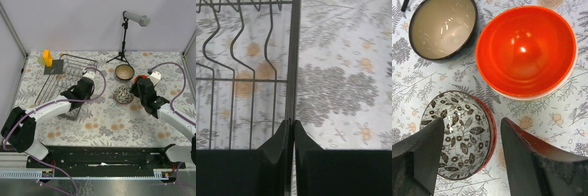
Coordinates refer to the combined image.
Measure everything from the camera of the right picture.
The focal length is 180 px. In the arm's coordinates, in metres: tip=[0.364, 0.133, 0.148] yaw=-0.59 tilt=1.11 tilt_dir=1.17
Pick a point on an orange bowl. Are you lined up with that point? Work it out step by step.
Orange bowl: at (526, 49)
Going straight down, the gripper lands at: (493, 125)
Offset right in the image ~ 0.044 m
Offset up in the image ~ 0.098 m
Image right, in the arm's axes = (cos(yaw), sin(yaw)) = (cos(-0.59), sin(-0.59)) = (0.831, -0.556)
Image up, in the arm's axes = (-sin(yaw), cos(yaw)) = (0.556, 0.831)
Move = offset right * image right + offset up * image up = 0.044 * (0.831, -0.556) + 0.098 * (0.556, 0.831) = (0.091, 0.057) m
Target = tip + move = (0.364, 0.133) + (0.091, 0.057) = (0.455, 0.190) m
Distance to move = sqrt(0.091**2 + 0.057**2) = 0.107 m
Lined up (within 0.02 m)? 0.107 >= 0.02, so no
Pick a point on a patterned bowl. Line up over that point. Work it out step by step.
Patterned bowl: at (461, 134)
Going straight down, the gripper lands at: (493, 125)
Offset right in the image ~ -0.066 m
Offset up in the image ~ -0.009 m
Image right, in the arm's axes = (cos(yaw), sin(yaw)) = (cos(-0.59), sin(-0.59)) = (0.831, -0.556)
Image up, in the arm's axes = (-sin(yaw), cos(yaw)) = (0.556, 0.831)
Move = offset right * image right + offset up * image up = -0.066 * (0.831, -0.556) + (-0.009) * (0.556, 0.831) = (-0.060, 0.029) m
Target = tip + move = (0.364, 0.133) + (-0.060, 0.029) = (0.304, 0.162) m
Distance to move = sqrt((-0.060)**2 + 0.029**2) = 0.067 m
Already lined up (within 0.02 m)? 0.067 >= 0.02, so no
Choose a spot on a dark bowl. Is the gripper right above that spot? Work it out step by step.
Dark bowl: at (443, 26)
Going straight down, the gripper lands at: (493, 125)
Offset right in the image ~ -0.098 m
Offset up in the image ~ 0.182 m
Image right, in the arm's axes = (cos(yaw), sin(yaw)) = (cos(-0.59), sin(-0.59)) = (0.831, -0.556)
Image up, in the arm's axes = (-sin(yaw), cos(yaw)) = (0.556, 0.831)
Move = offset right * image right + offset up * image up = -0.098 * (0.831, -0.556) + 0.182 * (0.556, 0.831) = (0.020, 0.206) m
Target = tip + move = (0.364, 0.133) + (0.020, 0.206) = (0.384, 0.339) m
Distance to move = sqrt(0.020**2 + 0.206**2) = 0.207 m
Lined up (within 0.02 m)? 0.207 >= 0.02, so no
